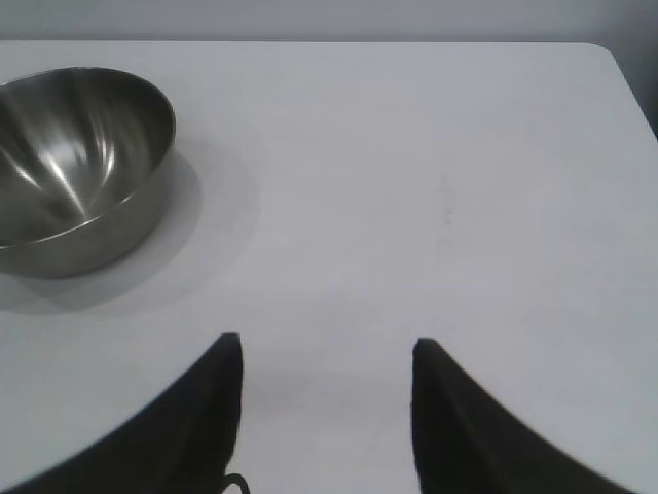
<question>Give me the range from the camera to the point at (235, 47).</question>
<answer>681 mm.</answer>
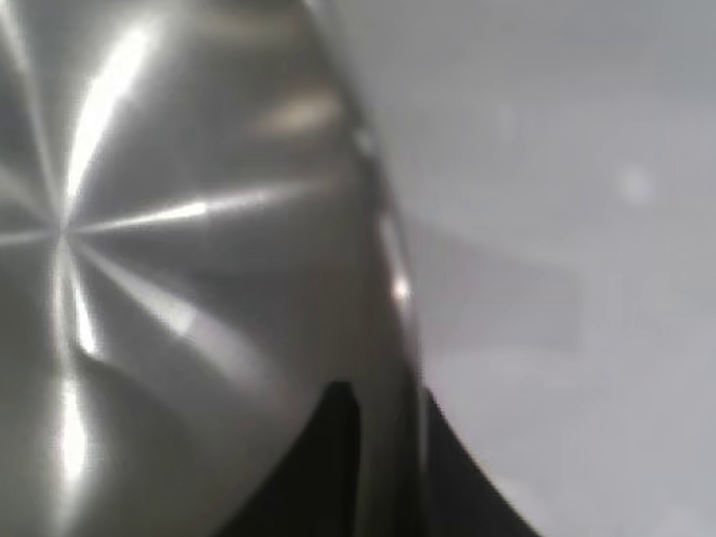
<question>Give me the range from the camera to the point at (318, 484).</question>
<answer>89 mm.</answer>
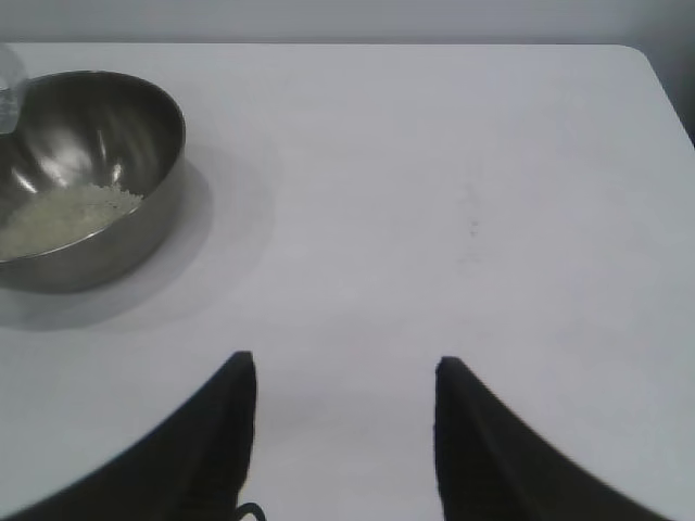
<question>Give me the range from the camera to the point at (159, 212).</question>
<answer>413 mm.</answer>
